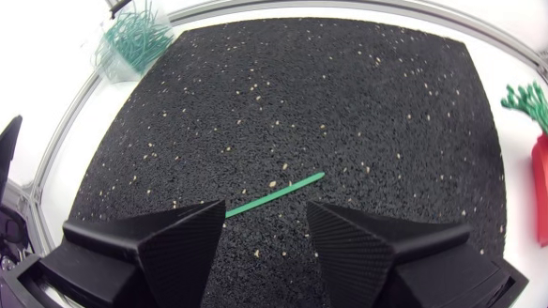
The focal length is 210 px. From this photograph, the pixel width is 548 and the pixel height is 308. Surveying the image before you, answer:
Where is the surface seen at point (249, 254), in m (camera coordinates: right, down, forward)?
(-0.020, 0.085, 0.164)

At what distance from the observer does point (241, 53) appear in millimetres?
304

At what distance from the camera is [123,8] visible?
25.3cm

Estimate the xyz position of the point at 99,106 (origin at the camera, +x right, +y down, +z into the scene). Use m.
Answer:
(-0.451, -0.121, 0.407)

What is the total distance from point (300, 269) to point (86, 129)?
0.561 m

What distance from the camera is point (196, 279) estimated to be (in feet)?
0.253

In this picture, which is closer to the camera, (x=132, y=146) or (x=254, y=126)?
(x=254, y=126)

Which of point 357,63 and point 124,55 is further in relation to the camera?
point 124,55

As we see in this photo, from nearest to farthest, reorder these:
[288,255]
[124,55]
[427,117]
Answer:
[288,255] → [427,117] → [124,55]

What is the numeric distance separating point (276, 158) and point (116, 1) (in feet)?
2.656

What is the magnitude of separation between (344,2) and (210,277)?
0.493 metres

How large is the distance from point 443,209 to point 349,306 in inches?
5.45

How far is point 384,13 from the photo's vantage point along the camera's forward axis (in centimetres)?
31.3

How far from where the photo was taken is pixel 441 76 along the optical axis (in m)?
0.201

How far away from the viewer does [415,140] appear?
0.574ft

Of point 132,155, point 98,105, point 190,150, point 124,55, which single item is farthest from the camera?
point 98,105

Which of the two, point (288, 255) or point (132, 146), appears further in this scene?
point (132, 146)

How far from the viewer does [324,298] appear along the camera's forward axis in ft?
0.438

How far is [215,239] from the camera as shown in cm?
10.2

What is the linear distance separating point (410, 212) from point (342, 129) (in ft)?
0.337

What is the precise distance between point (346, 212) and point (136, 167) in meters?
0.268

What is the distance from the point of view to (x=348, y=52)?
0.253 metres

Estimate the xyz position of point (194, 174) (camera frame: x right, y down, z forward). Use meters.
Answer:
(-0.084, 0.022, 0.216)
